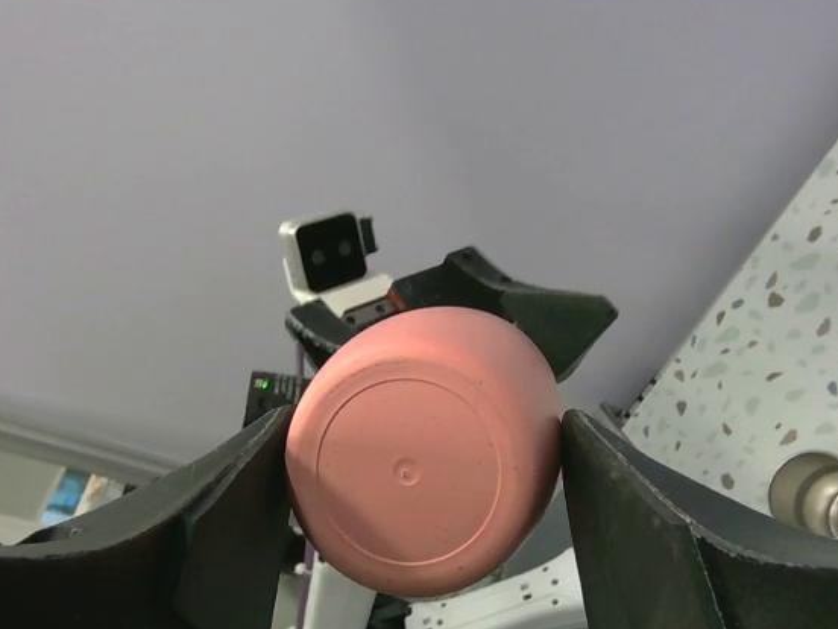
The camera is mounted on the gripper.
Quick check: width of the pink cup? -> 0.056 m
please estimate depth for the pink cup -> 0.119 m
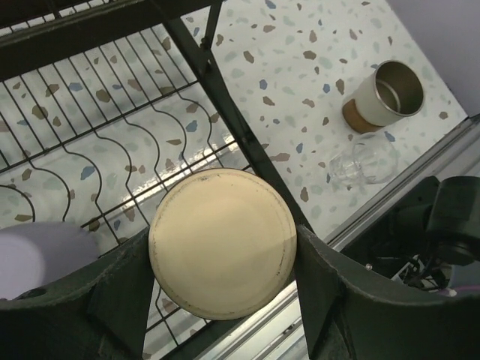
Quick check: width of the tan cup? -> 0.070 m
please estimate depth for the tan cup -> 0.416 m
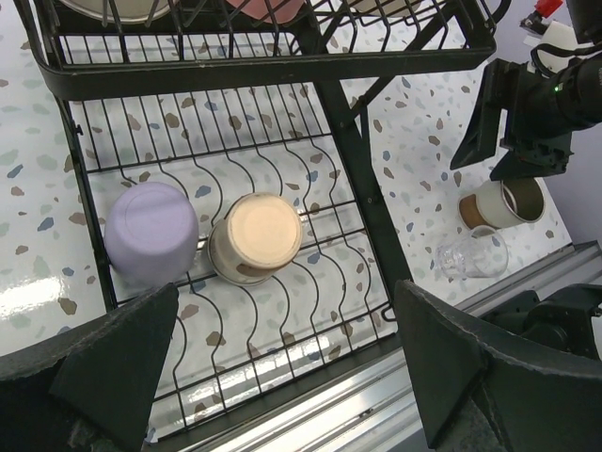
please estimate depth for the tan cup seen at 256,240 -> 0.293 m
